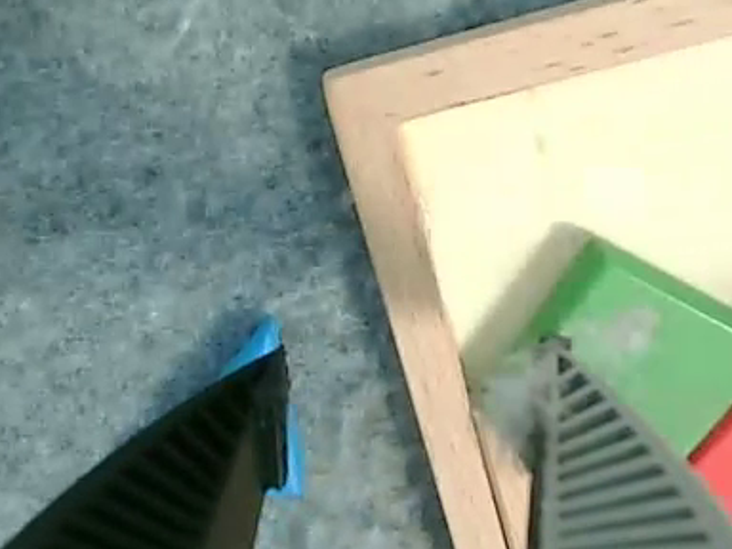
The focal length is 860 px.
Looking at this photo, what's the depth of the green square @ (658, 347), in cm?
14.4 cm or so.
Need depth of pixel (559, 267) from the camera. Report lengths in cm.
14.8 cm or so.
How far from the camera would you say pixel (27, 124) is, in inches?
I'd say 5.5 in.
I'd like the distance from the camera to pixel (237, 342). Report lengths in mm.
Somewhere near 156 mm.
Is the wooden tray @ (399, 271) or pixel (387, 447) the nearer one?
That's the wooden tray @ (399, 271).
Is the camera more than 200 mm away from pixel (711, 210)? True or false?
false
